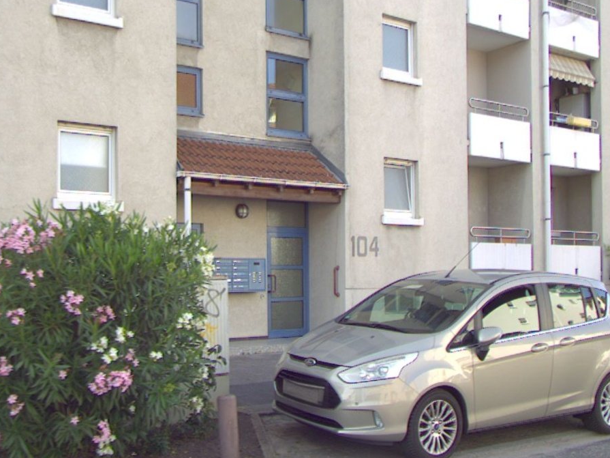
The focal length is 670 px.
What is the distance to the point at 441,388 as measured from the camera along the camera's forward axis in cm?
605

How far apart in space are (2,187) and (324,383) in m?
5.73

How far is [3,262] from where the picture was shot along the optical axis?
173 inches

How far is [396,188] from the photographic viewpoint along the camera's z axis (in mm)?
14323

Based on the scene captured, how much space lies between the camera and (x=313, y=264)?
44.8 ft

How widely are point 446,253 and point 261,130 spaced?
477cm

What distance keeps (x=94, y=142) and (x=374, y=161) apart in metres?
5.79

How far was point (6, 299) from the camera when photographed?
174 inches

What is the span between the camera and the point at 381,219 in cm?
1371

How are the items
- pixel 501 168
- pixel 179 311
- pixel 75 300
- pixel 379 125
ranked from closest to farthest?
pixel 75 300 < pixel 179 311 < pixel 379 125 < pixel 501 168

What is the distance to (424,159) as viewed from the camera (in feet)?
48.0

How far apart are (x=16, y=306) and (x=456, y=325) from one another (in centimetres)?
376

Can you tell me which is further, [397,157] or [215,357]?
[397,157]

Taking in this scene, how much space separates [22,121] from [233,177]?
3.63 m

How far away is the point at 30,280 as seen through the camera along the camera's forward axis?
439 cm

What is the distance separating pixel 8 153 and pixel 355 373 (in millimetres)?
6120

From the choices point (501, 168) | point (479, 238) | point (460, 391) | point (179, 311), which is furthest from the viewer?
point (501, 168)

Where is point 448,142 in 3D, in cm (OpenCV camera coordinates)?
(299, -174, 1513)

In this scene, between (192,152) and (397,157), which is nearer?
(192,152)

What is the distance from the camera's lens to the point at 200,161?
37.3ft

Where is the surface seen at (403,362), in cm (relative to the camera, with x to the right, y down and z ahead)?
(80, 107, 573)

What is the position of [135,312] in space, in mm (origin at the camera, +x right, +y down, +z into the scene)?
(-1291, 606, 4959)
